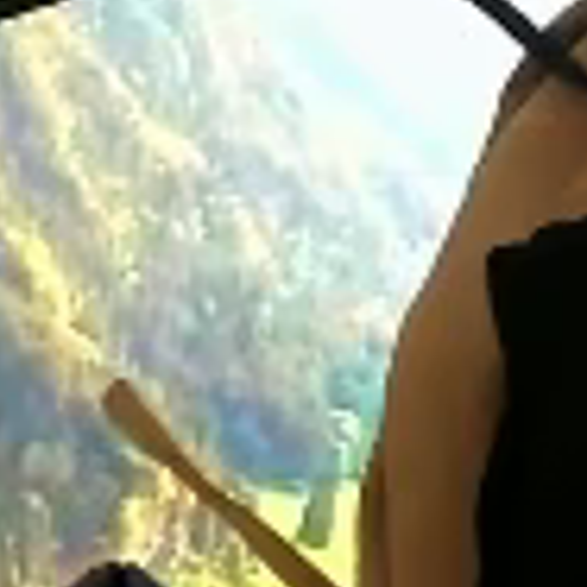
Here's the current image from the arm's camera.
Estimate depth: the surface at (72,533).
44.2 centimetres
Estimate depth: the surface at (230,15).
46.4 centimetres
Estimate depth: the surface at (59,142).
45.1 centimetres
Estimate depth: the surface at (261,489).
45.6 centimetres
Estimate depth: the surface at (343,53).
46.9 centimetres
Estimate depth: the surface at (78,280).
45.0 centimetres
